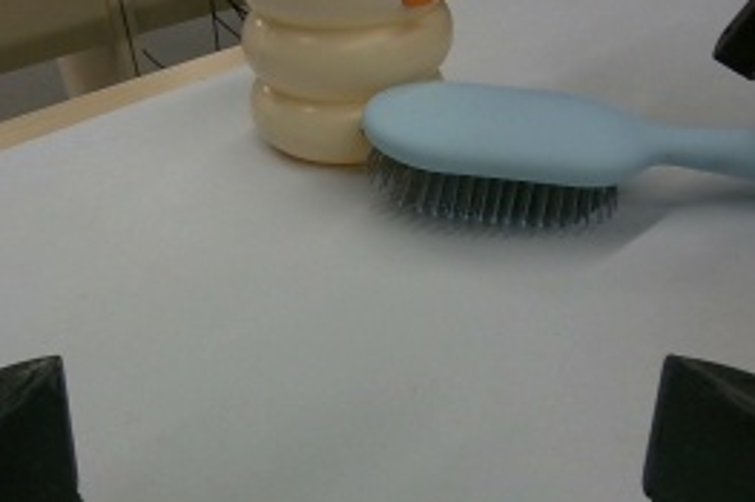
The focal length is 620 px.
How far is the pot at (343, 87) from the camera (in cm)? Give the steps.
Actual size ≈ 8.6 cm
Edge pixels: (256, 78), (437, 78)
Size in pixels = 437 − 256 = 181 px
Depth = focal length × actual size / size in pixels = 620 × 8.6 / 181 = 29.5 cm
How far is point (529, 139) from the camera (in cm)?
24.0
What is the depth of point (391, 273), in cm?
25.1
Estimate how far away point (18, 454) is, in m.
0.078
